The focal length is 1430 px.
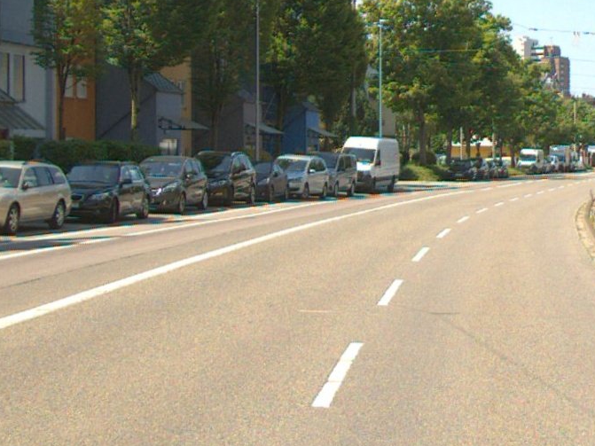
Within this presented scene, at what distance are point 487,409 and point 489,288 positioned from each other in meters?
7.82

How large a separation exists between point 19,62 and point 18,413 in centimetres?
4378

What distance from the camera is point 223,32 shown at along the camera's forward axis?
63359mm

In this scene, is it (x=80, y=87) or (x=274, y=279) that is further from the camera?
(x=80, y=87)

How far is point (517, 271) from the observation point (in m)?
18.9

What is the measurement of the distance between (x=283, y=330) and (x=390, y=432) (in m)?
4.51

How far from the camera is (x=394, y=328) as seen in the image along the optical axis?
12.9 metres

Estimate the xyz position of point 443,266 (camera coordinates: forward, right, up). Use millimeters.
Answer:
(19702, 2004, -572)

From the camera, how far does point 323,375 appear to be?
397 inches

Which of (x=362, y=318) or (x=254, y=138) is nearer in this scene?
(x=362, y=318)

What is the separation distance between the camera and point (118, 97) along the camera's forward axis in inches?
2326

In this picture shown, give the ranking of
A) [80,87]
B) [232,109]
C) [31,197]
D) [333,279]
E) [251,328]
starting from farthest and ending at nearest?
[232,109] → [80,87] → [31,197] → [333,279] → [251,328]

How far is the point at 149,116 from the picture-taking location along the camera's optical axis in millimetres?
58718

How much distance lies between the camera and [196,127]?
195ft

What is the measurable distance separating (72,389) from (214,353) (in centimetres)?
192

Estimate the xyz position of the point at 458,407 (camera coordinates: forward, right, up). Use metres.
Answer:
(8.86, 0.99, -1.09)

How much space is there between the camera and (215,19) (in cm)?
5474

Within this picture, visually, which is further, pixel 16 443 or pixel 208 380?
pixel 208 380

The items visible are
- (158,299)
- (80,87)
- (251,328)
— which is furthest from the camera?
(80,87)

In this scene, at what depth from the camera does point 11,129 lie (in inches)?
1741

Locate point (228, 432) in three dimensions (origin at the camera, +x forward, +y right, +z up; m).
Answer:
(8.14, -0.37, -1.10)

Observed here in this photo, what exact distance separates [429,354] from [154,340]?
229 centimetres

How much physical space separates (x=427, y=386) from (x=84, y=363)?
2.55 meters
